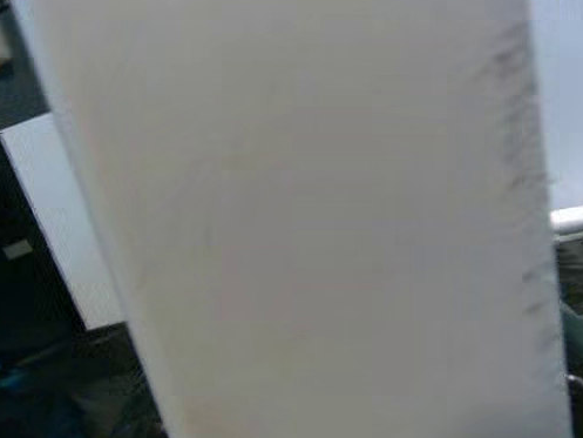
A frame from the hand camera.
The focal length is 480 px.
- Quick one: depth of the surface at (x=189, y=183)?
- 6.0cm.
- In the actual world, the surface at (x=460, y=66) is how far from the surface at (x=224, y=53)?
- 2.7cm.
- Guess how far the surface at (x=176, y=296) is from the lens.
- 6.4cm.
